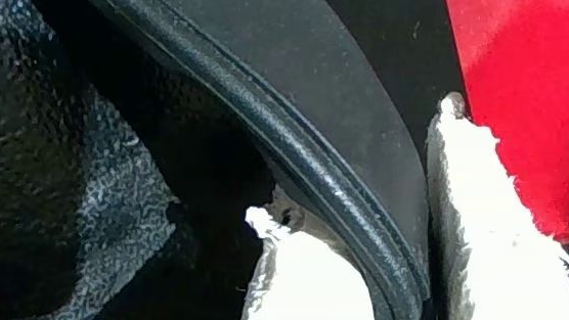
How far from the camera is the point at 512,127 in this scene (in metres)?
0.300

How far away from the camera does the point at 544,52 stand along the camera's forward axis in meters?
0.283

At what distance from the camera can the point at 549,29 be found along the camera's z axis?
0.911ft

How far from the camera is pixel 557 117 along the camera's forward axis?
29.4cm

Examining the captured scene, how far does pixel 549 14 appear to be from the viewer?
10.83 inches
